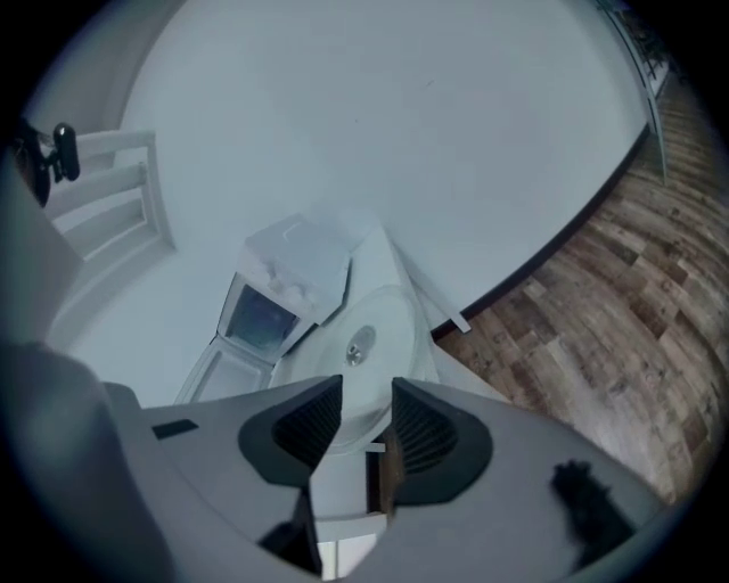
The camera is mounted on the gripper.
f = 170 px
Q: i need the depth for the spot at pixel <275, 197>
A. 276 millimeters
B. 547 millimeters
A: B
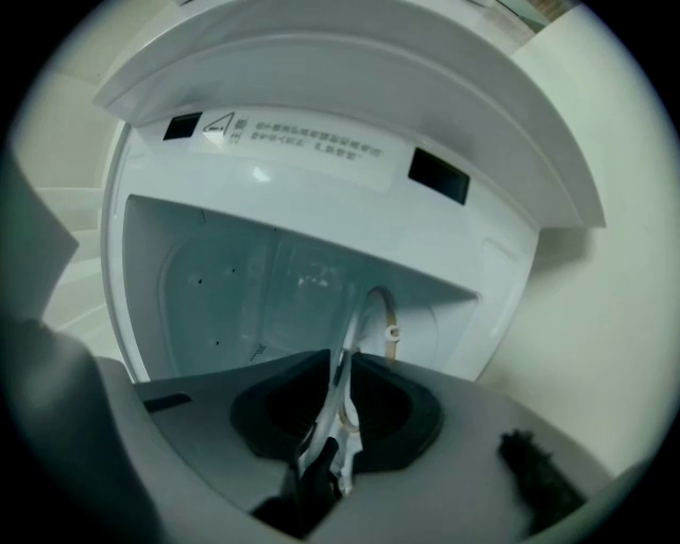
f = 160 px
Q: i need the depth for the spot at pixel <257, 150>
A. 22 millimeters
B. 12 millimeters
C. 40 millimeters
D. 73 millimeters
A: C
